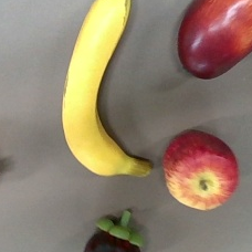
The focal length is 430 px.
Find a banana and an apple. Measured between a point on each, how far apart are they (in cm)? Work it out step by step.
Banana: at (92, 86), depth ≈ 38.8 cm
Apple: at (199, 169), depth ≈ 38.9 cm
Gap across the image ≈ 12.3 cm
Depth gap = 38.9 − 38.8 = 0.1 cm
Total distance = √(gap across the image² + depth gap²) = √(12.3² + 0.1²) = 12.3 cm
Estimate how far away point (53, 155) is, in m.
0.451
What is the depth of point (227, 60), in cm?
35.8
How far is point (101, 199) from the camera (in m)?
0.472
